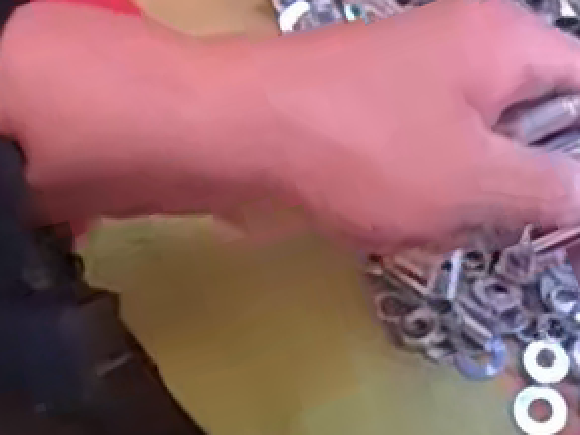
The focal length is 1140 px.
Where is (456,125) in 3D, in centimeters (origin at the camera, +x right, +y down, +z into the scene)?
(4.2, -2.3, 28.6)

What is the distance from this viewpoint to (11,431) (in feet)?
2.011

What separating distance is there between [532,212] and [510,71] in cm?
3.8

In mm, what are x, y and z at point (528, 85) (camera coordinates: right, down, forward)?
(64, -35, 301)

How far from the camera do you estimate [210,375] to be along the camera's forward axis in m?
0.391

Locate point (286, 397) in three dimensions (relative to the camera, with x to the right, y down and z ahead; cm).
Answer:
(-0.1, 6.0, 38.4)

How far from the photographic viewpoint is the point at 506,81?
0.296 meters

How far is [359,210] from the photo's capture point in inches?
11.50

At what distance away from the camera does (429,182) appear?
0.289m

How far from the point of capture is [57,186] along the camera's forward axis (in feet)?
0.955

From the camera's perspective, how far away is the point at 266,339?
0.388 metres

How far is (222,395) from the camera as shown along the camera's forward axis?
389mm

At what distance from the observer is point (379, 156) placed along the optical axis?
28.5 centimetres
